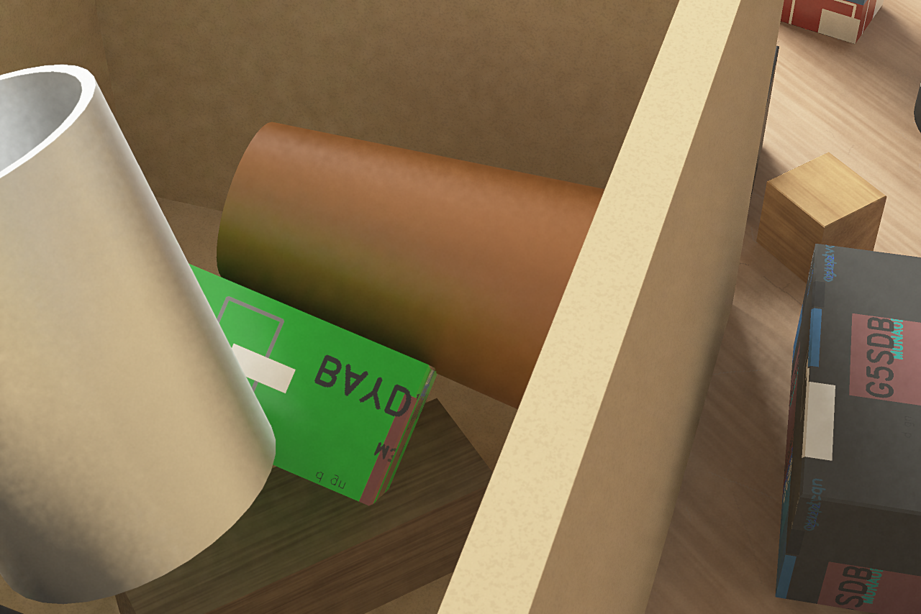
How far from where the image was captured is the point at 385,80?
55.8cm

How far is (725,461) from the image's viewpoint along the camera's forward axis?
544 millimetres

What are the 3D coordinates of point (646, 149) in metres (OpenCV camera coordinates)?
(0.038, -0.032, 0.319)

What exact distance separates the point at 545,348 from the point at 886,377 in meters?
0.251

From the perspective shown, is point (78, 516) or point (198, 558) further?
point (198, 558)

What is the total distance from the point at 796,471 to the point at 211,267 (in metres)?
0.245

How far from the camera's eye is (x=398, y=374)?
0.418 meters

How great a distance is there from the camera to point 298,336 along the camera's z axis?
1.376ft

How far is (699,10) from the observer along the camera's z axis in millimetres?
354

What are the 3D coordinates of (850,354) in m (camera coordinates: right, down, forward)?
(0.126, 0.015, 0.506)

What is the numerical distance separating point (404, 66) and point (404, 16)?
0.84 inches

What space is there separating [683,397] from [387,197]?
0.343 feet

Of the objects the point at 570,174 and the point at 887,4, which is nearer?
the point at 570,174

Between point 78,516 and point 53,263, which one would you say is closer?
point 53,263

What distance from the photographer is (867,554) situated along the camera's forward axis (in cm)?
47.8

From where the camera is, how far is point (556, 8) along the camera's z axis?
0.514 meters

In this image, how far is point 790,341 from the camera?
1.916 feet

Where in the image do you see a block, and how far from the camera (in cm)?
(334, 538), 47.1 cm
